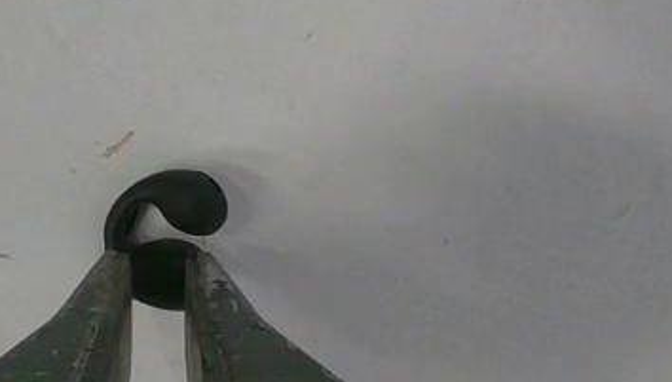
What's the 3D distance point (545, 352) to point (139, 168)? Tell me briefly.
roughly 4.8 inches
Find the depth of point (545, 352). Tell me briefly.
Approximately 8.8 inches.
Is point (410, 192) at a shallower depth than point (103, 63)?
nope
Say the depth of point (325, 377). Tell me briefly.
3.6 inches from the camera.
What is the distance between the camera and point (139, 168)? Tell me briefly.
6.1 inches, roughly.
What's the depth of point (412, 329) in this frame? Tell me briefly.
Looks like 7.9 inches.
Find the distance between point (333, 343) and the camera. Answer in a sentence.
The camera is 7.5 inches from point (333, 343).
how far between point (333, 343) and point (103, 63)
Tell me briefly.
Around 3.4 inches, point to point.
